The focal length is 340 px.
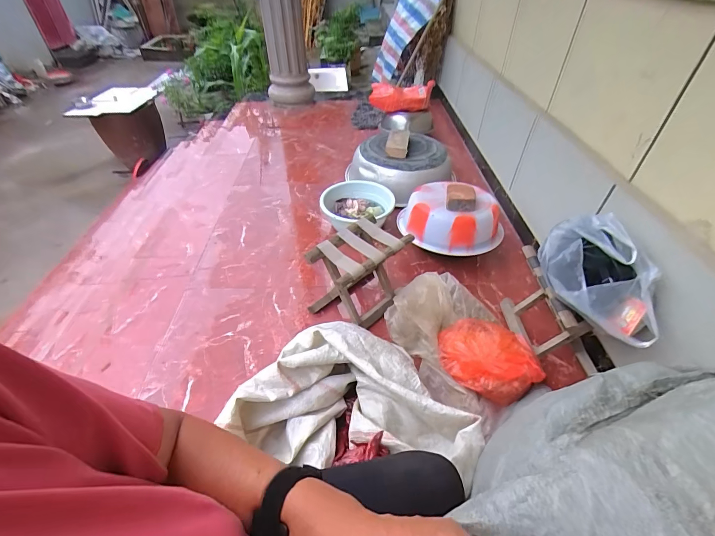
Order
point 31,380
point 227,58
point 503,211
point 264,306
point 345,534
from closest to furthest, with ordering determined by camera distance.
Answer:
1. point 31,380
2. point 345,534
3. point 264,306
4. point 503,211
5. point 227,58

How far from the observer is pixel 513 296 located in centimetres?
131.4

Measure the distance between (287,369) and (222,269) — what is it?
66.8 cm

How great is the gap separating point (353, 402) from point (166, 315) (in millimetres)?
781

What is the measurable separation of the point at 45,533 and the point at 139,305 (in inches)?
50.86

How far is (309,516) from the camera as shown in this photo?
0.258m

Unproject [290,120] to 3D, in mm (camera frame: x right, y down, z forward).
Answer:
(-483, -1058, 2455)

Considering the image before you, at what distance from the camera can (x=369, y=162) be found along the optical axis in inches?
68.63

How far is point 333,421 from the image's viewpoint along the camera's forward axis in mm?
900

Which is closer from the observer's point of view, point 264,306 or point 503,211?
point 264,306

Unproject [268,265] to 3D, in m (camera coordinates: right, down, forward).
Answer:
(-0.371, -0.010, 1.435)

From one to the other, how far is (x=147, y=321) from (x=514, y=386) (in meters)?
1.244

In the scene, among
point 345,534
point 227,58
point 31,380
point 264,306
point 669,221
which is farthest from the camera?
point 227,58

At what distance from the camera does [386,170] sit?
1697 mm

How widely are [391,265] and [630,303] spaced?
0.832 meters

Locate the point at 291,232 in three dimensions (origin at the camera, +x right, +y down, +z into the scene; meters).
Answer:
(-0.298, -0.162, 1.558)

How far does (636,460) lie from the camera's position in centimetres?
29.9

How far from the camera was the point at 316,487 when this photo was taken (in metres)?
0.282

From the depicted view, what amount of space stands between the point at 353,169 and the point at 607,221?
120.0cm

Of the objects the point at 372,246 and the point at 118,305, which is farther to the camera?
the point at 118,305

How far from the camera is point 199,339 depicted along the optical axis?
116.6 centimetres

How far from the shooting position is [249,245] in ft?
4.951

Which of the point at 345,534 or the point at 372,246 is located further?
the point at 372,246
